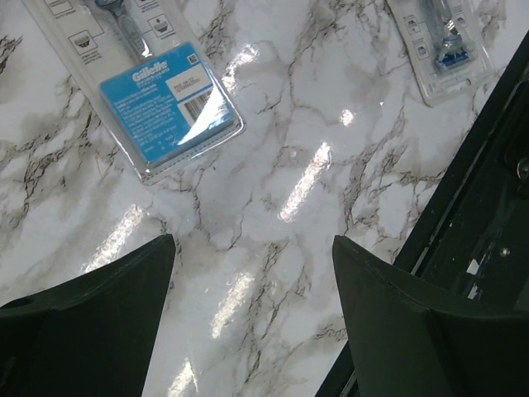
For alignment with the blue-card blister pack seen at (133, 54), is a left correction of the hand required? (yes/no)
yes
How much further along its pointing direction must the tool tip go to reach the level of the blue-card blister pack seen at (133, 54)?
approximately 18.4 centimetres
